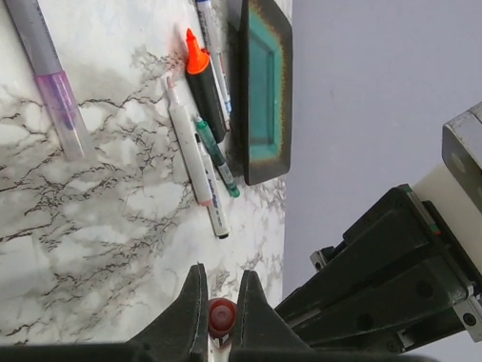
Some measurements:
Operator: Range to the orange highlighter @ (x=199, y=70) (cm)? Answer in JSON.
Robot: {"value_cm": 28.5}
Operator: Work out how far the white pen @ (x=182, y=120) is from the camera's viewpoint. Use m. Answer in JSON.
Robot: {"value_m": 0.274}
